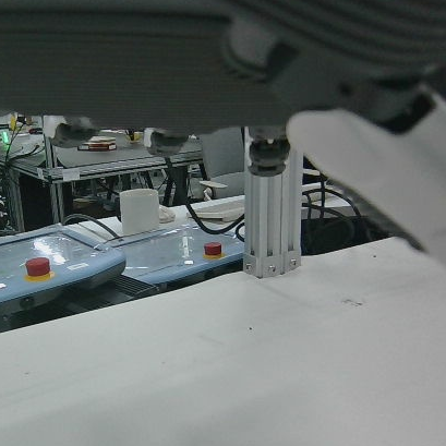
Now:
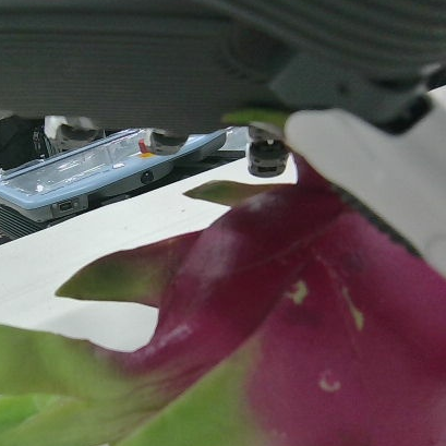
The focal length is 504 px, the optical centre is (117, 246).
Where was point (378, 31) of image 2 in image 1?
on the gripper
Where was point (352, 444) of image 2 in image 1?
out of view
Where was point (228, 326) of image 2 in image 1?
out of view
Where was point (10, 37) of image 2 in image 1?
on the gripper
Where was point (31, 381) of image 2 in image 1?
out of view
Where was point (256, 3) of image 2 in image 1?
on the gripper
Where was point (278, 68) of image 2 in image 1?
on the gripper
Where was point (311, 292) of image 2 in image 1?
out of view
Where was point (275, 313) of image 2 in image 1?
out of view
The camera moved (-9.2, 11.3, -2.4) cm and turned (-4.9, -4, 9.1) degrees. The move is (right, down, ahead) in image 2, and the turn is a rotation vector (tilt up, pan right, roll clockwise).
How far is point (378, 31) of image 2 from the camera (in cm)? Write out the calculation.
In image 1: it moves with the camera, so can't triangulate
Depth ~ 6.3 cm
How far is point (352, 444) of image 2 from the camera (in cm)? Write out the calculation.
In image 1: out of view, so can't triangulate
Depth ~ 11.3 cm
